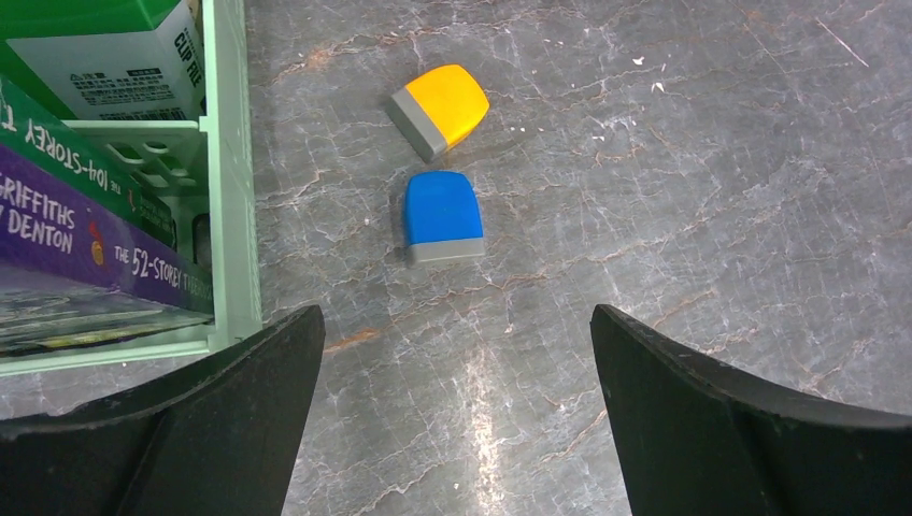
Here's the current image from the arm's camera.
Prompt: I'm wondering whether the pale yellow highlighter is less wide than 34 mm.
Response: no

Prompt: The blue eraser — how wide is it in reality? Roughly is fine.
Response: about 43 mm

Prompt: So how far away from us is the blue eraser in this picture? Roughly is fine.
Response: about 259 mm

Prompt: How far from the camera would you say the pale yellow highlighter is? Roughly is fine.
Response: about 271 mm

